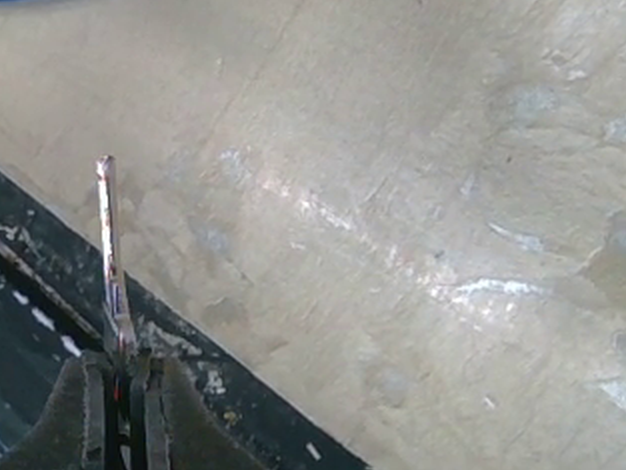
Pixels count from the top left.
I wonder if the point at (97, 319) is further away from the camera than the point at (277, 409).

Yes.

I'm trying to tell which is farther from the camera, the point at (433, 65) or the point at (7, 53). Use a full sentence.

Measured from the camera, the farther of the point at (433, 65) and the point at (7, 53) is the point at (7, 53).

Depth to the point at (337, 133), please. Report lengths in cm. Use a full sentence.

The point at (337, 133) lies at roughly 24.1 cm from the camera.

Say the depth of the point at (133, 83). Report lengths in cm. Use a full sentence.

From the viewpoint of this photo, the point at (133, 83) is 28.1 cm away.

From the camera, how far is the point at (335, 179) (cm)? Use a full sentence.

The camera is separated from the point at (335, 179) by 24.3 cm.

